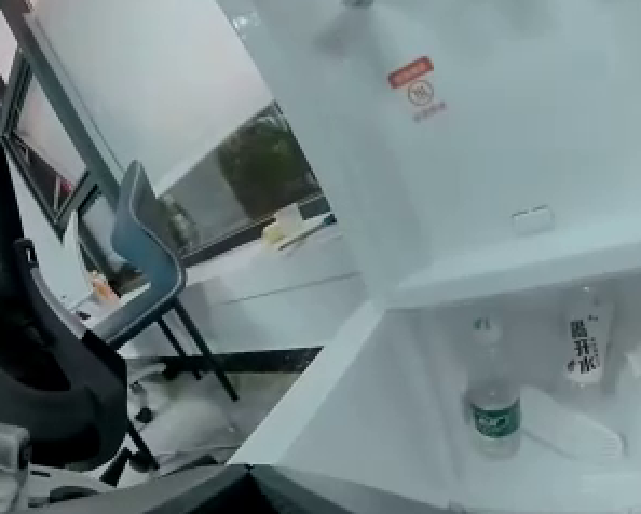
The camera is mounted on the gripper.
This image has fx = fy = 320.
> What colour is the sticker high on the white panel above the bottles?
red
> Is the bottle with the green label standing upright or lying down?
lying down
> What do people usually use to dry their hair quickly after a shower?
a hair dryer
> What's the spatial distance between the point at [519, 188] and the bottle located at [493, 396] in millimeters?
approximately 271 millimetres
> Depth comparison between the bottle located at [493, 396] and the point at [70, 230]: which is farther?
the point at [70, 230]
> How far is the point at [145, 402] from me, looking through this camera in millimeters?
approximately 1176 millimetres
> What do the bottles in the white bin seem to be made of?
They seem to be made of clear plastic.
